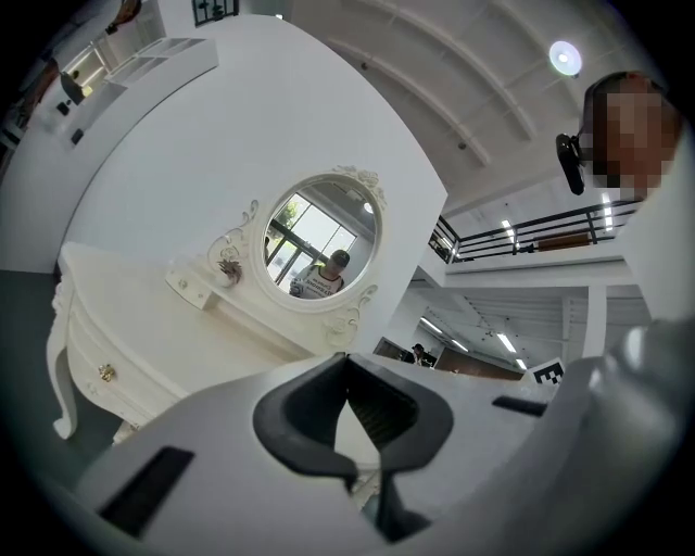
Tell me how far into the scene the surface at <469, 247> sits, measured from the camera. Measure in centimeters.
327.1

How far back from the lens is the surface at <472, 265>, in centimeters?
260.7

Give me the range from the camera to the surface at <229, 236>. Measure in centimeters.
51.9

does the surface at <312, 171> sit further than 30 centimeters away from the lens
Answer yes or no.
yes

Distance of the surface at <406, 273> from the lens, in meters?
0.804

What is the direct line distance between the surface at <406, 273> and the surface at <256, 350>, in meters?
0.723

